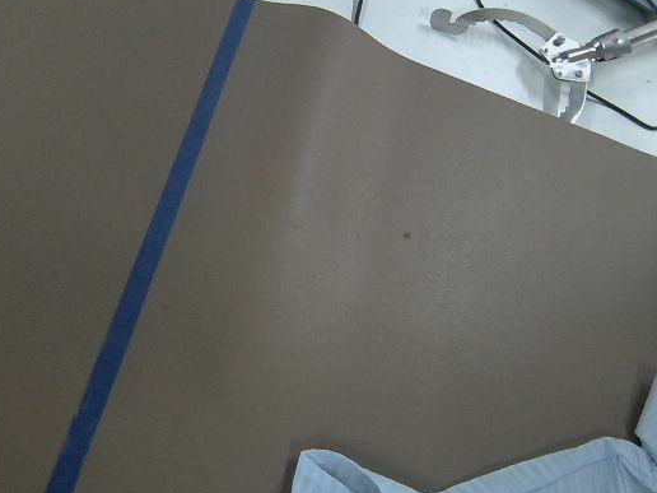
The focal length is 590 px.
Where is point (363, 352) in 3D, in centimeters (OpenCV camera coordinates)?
(1.7, 5.0, 28.2)

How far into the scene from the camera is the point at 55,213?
0.26 meters

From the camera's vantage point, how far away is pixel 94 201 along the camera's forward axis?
0.27 m

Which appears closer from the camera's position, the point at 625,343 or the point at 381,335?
the point at 381,335

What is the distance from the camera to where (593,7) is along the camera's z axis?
605 millimetres

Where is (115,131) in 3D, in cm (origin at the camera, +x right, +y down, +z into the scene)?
(-10.4, -5.6, 28.6)

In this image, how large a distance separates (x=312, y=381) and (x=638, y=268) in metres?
0.21

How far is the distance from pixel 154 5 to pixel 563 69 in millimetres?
359

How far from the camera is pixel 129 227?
0.887ft

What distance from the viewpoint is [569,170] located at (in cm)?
36.6

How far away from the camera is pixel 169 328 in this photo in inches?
10.18

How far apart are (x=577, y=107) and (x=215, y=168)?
0.35 metres

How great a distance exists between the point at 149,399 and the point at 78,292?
2.20 inches

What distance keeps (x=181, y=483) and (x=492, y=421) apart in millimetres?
149

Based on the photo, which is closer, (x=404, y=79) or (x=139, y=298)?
(x=139, y=298)

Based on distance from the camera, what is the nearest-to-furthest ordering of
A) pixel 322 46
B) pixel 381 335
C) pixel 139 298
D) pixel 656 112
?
pixel 139 298 → pixel 381 335 → pixel 322 46 → pixel 656 112

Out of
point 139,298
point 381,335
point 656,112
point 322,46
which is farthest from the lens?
point 656,112

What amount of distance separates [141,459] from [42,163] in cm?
14.0

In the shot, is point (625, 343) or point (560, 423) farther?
point (625, 343)

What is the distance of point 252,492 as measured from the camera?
9.60 inches

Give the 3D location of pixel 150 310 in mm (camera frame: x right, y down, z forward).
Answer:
(-78, 28, 259)

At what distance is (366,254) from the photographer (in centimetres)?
30.2

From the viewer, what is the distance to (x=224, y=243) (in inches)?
11.07
